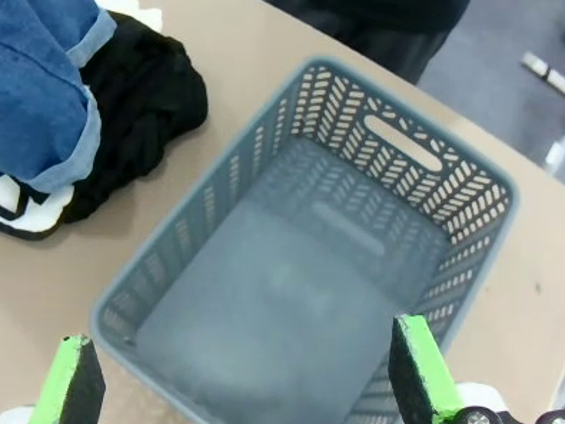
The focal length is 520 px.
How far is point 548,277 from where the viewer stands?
1.737 ft

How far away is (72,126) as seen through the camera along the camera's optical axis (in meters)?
0.31

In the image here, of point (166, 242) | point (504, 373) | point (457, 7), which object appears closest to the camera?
point (166, 242)

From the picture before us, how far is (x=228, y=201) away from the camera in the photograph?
47.2 centimetres

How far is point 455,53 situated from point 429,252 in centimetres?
150.1

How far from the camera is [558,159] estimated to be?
154.0cm

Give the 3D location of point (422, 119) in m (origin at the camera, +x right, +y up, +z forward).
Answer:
(0.120, 0.079, 0.432)

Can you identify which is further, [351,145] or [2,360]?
[351,145]

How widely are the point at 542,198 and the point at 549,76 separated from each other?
1.50m

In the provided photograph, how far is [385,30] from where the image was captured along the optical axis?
2.519ft

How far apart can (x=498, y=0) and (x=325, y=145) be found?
1.86 metres

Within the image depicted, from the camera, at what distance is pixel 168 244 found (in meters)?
0.39

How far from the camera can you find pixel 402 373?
0.410 feet

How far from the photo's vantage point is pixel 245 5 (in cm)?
61.2

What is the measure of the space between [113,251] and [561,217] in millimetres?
501

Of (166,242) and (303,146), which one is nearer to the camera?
(166,242)

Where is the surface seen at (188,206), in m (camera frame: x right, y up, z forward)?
(-0.070, 0.004, 0.382)

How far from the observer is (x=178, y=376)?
44.1 cm

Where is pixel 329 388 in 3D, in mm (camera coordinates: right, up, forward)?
(43, -161, 455)

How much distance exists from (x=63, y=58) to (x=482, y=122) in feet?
5.39

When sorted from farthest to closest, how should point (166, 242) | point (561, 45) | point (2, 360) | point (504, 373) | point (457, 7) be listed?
point (561, 45) > point (457, 7) > point (504, 373) > point (2, 360) > point (166, 242)

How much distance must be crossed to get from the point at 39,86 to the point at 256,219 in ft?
0.88

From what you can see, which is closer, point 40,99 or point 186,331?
point 40,99
